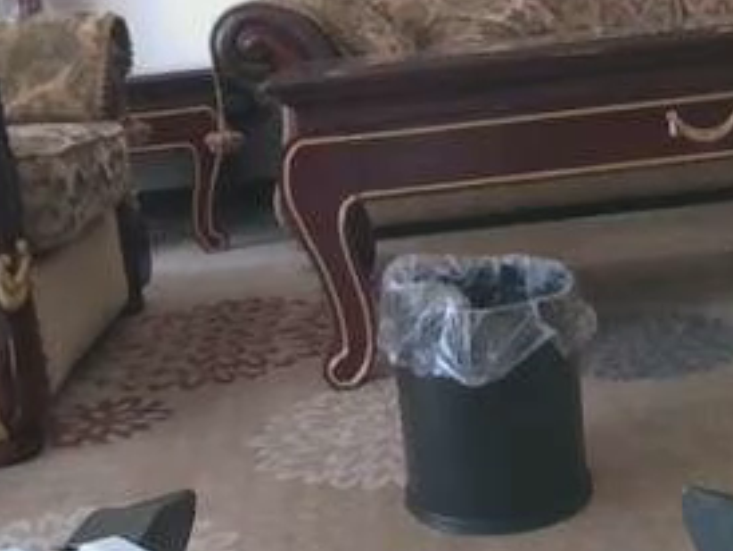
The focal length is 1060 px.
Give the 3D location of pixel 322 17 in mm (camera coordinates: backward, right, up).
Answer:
(-2839, -116, 696)

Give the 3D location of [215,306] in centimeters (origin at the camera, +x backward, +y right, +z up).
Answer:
(-236.7, -33.5, -6.9)

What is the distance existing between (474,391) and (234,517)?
0.380 meters

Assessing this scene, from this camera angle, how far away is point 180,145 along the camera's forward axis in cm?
288.5

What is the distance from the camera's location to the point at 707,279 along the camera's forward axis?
2.123 metres

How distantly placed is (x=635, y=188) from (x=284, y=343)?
1.182m

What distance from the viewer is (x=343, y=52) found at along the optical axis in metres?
2.755

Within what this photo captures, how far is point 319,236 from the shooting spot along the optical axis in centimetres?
166.8

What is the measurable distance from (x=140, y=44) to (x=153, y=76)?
0.846 meters

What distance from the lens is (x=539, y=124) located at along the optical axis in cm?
163.9

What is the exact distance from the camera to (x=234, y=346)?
2.043 meters

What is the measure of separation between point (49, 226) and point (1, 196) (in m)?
0.159

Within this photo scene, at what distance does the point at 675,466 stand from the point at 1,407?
928mm

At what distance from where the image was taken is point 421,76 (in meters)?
1.590

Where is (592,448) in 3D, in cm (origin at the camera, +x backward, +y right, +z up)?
(-138.1, 29.8, -22.7)

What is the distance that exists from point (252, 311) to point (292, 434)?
0.741 metres

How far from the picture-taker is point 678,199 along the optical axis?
9.357 feet

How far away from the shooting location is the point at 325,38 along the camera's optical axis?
9.157 feet
